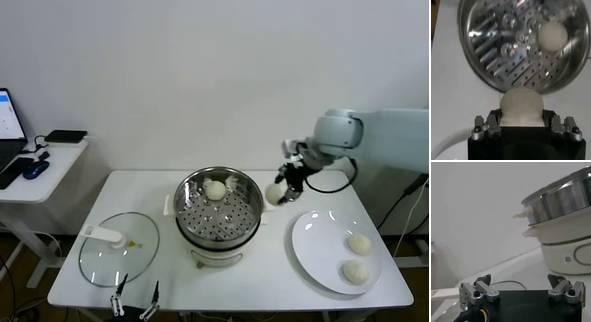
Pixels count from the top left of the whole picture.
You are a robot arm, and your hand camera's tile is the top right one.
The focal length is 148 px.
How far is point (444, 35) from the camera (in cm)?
48.3
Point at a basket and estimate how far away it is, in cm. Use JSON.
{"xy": [504, 39], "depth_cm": 36.4}
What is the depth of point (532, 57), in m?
0.376
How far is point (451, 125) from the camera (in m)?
0.446
